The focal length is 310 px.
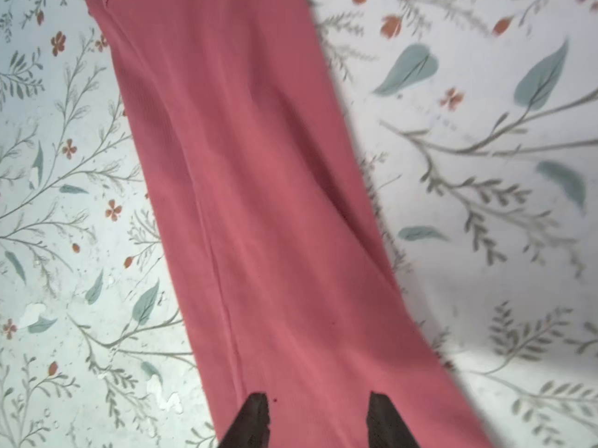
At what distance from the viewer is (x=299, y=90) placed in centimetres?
17.8

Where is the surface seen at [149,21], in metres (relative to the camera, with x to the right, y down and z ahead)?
(-0.097, -0.124, 0.214)

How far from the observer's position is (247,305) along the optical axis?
0.601 ft

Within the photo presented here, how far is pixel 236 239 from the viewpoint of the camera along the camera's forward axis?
0.19 m

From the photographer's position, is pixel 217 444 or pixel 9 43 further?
pixel 9 43

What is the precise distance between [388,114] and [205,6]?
0.428 ft

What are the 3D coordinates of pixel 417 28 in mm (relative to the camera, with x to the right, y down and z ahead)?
(62, -95, 160)

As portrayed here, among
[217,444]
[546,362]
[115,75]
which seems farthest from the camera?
[115,75]

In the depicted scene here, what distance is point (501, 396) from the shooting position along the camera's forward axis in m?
0.14

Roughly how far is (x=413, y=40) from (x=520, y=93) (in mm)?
58

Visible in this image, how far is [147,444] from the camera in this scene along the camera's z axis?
0.667ft

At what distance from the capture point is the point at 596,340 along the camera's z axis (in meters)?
0.12

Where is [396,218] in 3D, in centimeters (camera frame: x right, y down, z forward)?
(5.1, -0.3, 15.7)

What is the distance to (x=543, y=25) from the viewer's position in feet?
0.46

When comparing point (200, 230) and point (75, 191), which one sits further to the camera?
point (75, 191)

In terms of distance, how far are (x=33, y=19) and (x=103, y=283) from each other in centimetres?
21.1

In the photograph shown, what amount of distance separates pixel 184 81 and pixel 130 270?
0.12 meters

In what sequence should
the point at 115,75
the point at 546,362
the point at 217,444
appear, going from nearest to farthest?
the point at 546,362 < the point at 217,444 < the point at 115,75

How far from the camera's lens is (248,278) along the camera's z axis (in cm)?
18.4

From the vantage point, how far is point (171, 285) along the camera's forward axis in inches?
8.04

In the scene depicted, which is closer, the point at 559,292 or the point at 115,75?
the point at 559,292

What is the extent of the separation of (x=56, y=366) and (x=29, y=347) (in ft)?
0.10

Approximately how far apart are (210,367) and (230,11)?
0.657ft
